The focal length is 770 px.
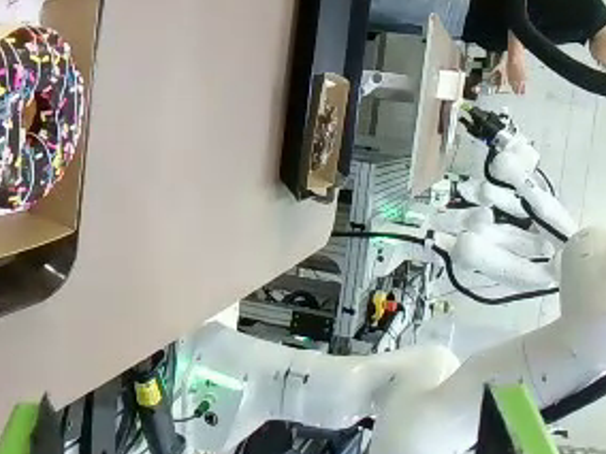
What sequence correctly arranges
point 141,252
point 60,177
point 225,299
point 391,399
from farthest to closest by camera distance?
point 391,399 → point 225,299 → point 141,252 → point 60,177

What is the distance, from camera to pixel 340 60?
3.505ft

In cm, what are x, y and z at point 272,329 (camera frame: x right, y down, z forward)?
(-10.9, 36.8, 275.5)

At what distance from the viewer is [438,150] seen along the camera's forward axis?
9.419 feet

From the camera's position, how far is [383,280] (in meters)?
2.802

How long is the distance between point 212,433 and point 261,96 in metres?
0.579

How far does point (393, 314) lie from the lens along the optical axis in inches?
118.75

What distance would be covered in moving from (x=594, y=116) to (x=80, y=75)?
4819 millimetres

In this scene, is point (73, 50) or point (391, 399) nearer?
point (73, 50)

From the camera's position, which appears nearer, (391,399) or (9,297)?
(9,297)

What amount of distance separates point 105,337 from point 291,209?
0.456 meters

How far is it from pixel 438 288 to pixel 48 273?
291.6cm

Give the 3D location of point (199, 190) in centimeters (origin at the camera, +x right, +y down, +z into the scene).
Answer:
(-9.3, -3.2, 69.5)

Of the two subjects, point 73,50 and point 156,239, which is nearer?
point 73,50

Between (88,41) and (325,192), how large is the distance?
2.133ft

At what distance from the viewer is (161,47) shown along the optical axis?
1.884 ft

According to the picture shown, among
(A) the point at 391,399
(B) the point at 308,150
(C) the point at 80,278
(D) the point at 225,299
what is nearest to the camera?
(C) the point at 80,278

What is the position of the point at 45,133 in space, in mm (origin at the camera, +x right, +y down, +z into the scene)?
(-131, -47, 378)

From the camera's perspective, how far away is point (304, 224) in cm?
106.0

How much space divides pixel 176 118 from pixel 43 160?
25.0 centimetres

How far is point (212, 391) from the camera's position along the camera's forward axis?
1.119 meters

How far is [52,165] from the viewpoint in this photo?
38.8cm

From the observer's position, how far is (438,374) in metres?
1.095
